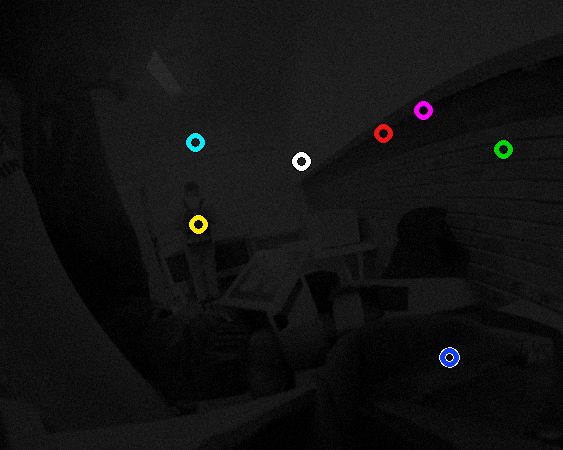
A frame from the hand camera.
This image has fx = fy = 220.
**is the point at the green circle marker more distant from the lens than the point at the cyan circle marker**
No

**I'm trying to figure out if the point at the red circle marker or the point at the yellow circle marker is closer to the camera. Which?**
The point at the red circle marker

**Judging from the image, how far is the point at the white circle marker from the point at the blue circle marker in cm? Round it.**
284 cm

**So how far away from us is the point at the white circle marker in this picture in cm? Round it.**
278 cm

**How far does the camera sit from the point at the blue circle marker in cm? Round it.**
8 cm

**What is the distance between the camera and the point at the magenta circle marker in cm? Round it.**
81 cm

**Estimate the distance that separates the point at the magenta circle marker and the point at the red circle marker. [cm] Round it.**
35 cm

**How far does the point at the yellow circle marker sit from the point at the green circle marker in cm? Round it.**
272 cm

